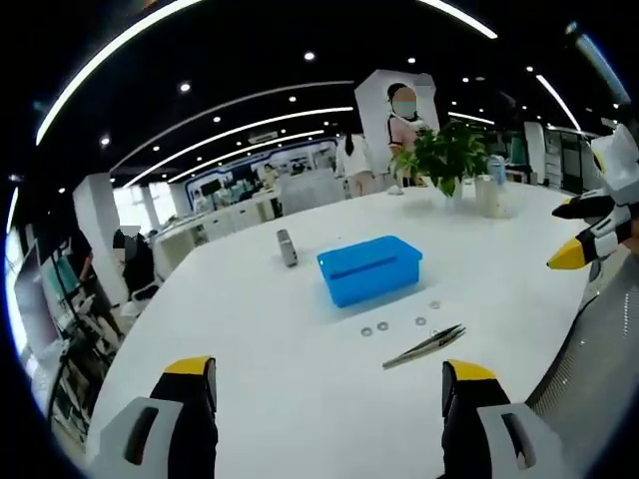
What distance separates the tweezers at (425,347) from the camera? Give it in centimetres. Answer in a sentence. The distance between the lens and the tweezers at (425,347) is 23.2cm.
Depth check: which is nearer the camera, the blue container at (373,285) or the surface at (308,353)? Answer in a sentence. The blue container at (373,285) and the surface at (308,353) differ in depth, and the closer of them is the surface at (308,353).
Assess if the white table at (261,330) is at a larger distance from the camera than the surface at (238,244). No
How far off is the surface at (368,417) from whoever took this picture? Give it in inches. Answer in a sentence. The surface at (368,417) is at a depth of 6.7in.
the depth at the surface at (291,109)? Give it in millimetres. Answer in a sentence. From the lens, the surface at (291,109) is about 3730mm away.
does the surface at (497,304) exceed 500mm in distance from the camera No
